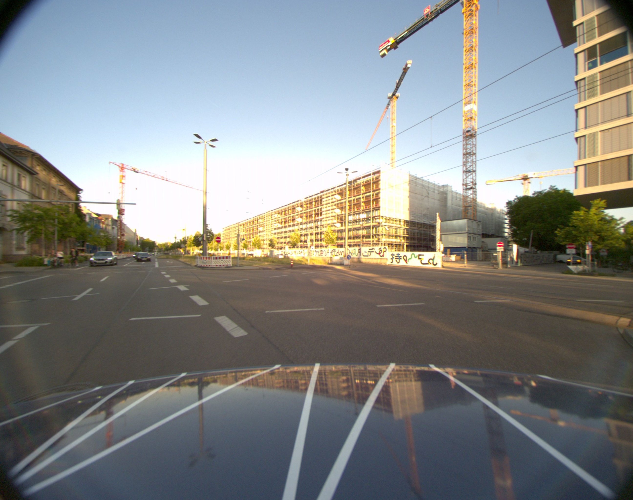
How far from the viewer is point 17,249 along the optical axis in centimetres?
2710

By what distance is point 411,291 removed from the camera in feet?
31.2

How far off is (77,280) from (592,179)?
147ft

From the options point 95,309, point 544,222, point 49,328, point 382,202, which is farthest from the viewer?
point 544,222

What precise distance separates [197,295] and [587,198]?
39612 millimetres

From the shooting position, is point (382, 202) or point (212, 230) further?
point (382, 202)

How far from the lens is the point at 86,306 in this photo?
22.0ft

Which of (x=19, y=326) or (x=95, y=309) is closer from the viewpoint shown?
(x=19, y=326)

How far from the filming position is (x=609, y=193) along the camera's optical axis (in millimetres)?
23042

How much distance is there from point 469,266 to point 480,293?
81.4 ft

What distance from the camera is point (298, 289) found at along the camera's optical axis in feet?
31.7

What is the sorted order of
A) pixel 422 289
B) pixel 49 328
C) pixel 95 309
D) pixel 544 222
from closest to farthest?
1. pixel 49 328
2. pixel 95 309
3. pixel 422 289
4. pixel 544 222

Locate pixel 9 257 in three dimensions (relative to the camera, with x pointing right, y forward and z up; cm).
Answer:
(-3566, 2575, -63)

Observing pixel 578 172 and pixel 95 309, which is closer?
pixel 95 309

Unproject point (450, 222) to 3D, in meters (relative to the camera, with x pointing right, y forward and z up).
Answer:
(27.63, 46.34, 6.19)

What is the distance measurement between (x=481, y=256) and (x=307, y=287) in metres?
51.8

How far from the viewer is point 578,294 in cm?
932

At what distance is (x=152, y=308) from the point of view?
21.1 ft

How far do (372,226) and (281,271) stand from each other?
126 ft

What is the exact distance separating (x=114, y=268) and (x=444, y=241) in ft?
176

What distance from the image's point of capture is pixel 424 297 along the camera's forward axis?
8.15 metres

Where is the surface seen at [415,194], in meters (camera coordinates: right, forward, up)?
(24.84, 56.48, 14.66)

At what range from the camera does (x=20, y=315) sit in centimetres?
581
